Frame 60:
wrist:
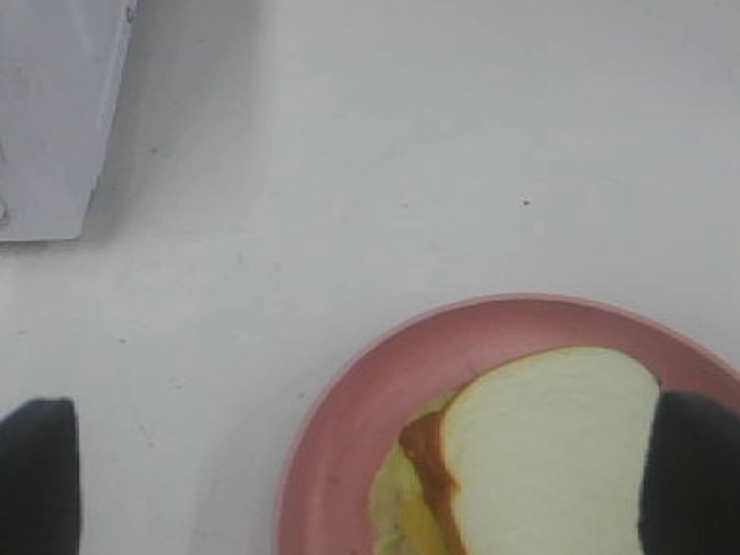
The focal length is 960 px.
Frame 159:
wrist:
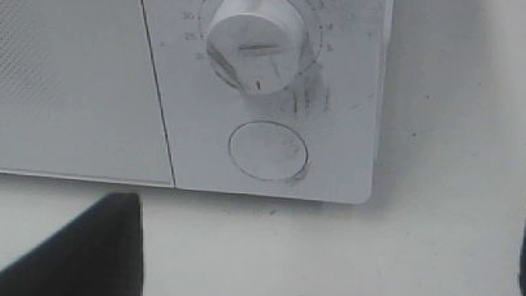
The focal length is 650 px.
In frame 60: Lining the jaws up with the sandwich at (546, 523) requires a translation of 3 inches right and 6 inches down.
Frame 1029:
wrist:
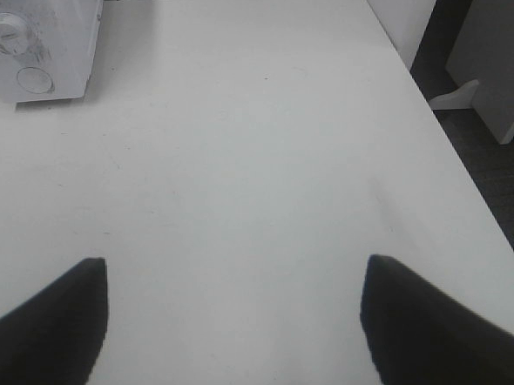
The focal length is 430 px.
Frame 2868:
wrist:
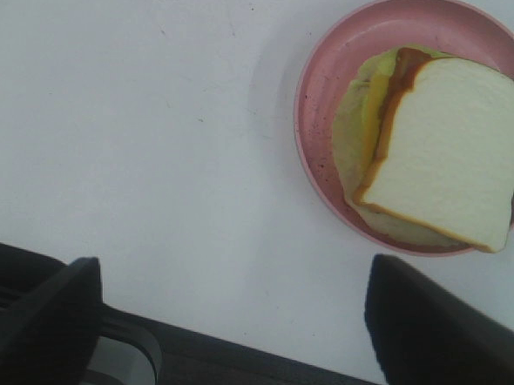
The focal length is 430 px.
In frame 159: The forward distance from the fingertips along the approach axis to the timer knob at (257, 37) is 5 inches.
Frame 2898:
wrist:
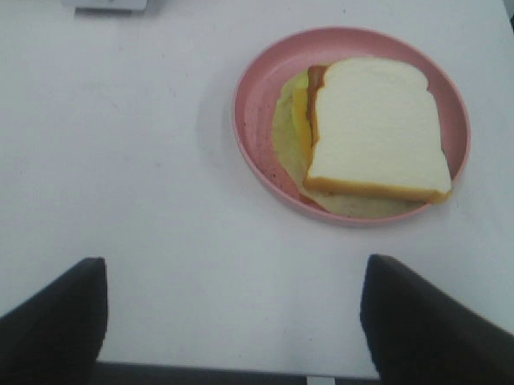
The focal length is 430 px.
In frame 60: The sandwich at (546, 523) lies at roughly 13 inches from the camera.
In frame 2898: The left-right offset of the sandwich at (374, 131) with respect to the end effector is 5 inches right.
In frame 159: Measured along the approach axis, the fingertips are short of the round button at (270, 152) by 6 inches.
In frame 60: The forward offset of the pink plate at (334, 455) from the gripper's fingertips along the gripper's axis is 9 inches.
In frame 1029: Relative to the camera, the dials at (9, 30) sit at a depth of 16 inches.
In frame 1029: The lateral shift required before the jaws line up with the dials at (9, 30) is 8 inches left.
